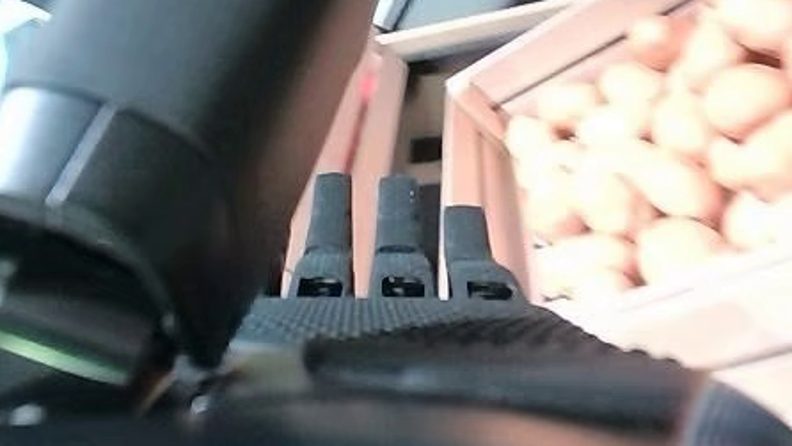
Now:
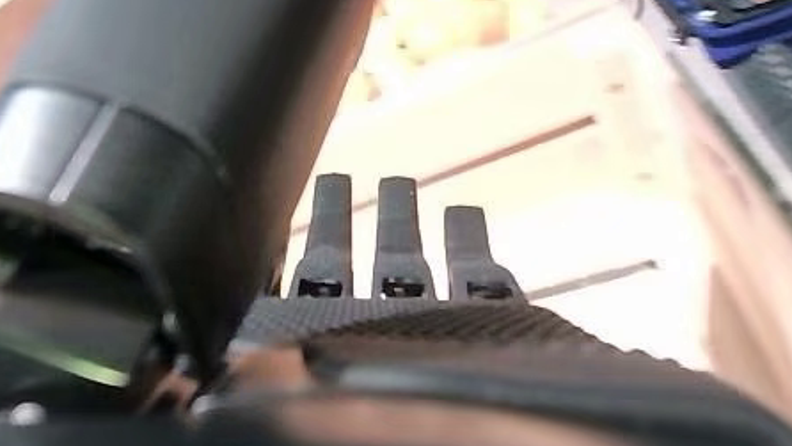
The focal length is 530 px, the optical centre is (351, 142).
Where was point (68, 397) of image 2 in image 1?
on the gripper
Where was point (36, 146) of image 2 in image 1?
on the gripper
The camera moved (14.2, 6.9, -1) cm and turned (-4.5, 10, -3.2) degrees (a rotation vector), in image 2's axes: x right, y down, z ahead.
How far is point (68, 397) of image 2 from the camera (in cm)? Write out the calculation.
Same point in image 1: it moves with the camera, so can't triangulate
Depth by eye ≈ 4.8 cm
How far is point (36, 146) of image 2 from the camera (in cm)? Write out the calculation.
Same point in image 1: it moves with the camera, so can't triangulate
Depth by eye ≈ 4.7 cm
